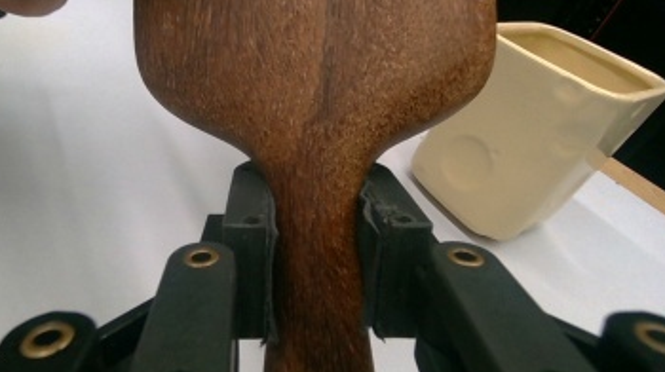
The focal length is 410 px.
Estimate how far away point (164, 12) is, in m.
0.077
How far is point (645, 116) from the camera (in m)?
0.217
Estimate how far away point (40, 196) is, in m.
0.214
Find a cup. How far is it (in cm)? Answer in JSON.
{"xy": [506, 160], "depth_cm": 22.4}
